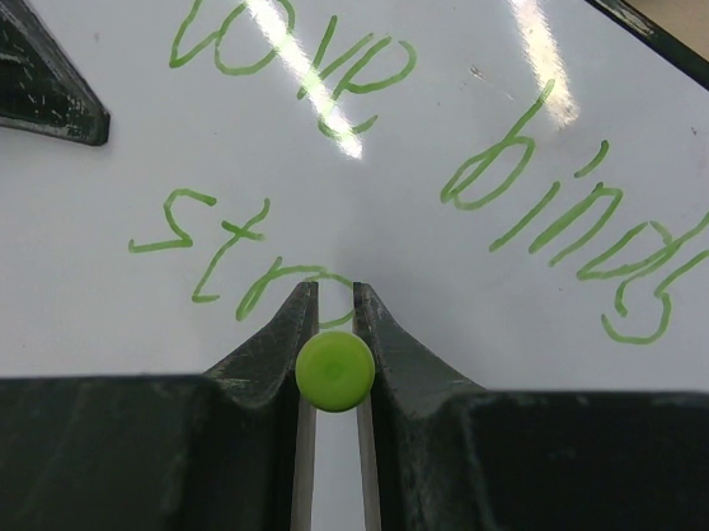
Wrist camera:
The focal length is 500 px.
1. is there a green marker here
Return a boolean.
True
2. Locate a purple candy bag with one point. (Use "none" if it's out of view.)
none
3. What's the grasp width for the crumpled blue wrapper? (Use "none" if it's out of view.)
none
